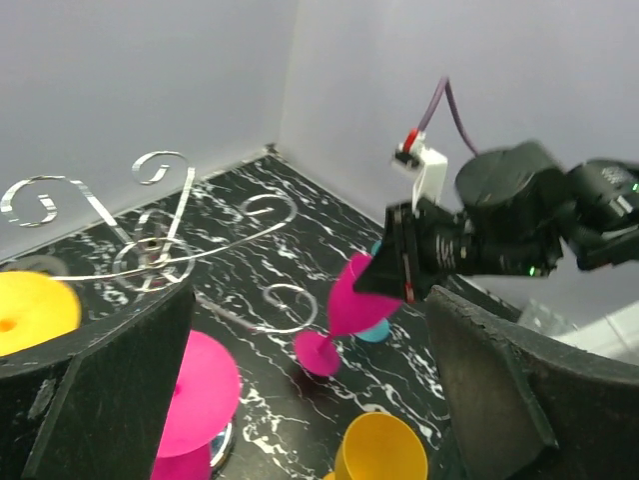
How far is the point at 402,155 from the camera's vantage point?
0.38 m

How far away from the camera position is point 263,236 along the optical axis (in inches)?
31.84

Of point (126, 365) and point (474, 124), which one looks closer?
point (126, 365)

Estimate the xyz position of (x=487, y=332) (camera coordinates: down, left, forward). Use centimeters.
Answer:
(2.2, -4.3, 9.6)

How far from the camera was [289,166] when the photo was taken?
1.02 metres

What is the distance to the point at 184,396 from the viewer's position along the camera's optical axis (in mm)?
213

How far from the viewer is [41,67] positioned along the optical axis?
22.69 inches

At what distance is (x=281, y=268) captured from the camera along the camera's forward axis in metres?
0.75

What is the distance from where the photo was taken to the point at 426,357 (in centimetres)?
66.1

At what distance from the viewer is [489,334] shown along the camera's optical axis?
0.09 meters

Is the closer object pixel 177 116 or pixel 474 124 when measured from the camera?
pixel 474 124

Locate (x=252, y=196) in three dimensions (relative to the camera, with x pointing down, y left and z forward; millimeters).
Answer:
(-106, 138, 899)

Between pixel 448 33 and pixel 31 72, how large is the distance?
26.33 inches

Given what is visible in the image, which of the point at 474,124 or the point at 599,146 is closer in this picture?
the point at 599,146

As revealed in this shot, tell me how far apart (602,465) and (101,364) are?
0.10 metres

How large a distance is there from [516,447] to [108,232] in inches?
31.03

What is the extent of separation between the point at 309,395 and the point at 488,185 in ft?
1.36

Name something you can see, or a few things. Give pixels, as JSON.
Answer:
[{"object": "magenta wine glass", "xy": [347, 298]}]
